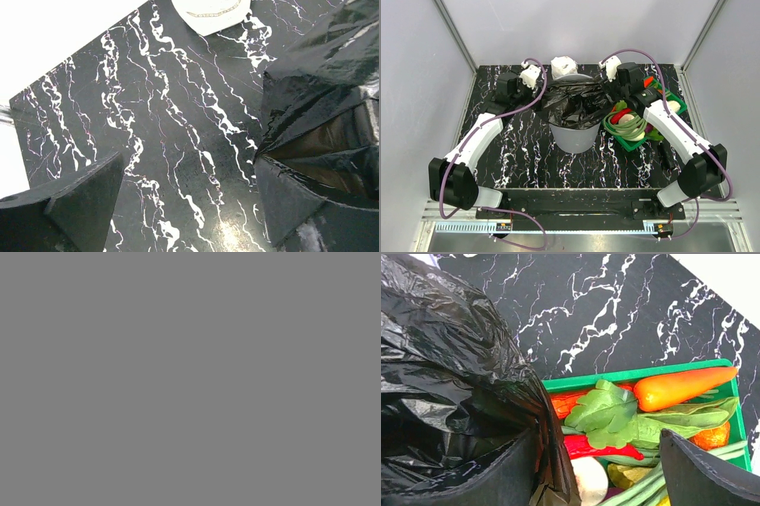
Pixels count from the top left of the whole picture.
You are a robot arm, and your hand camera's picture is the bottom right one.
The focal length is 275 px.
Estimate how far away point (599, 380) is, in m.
0.335
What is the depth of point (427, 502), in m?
0.056
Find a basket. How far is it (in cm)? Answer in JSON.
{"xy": [684, 368], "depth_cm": 38.7}
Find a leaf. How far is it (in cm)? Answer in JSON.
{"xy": [603, 416], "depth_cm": 33.8}
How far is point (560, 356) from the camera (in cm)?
38.9
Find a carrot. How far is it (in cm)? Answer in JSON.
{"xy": [684, 388], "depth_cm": 36.5}
